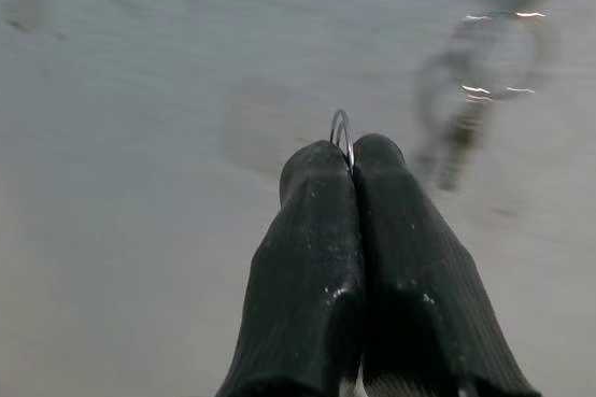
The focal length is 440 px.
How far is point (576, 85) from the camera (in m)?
0.204
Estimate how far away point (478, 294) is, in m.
0.061
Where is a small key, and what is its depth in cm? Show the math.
Location: (465, 129)
Edges: (445, 189), (476, 98)
Size in pixels = √((476 - 445)² + (189 - 98)²) = 96 px
Physical size ≈ 5.0 cm
Distance = focal length × physical size / size in pixels = 440 × 5.0 / 96 = 22.9 cm
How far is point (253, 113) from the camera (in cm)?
24.8
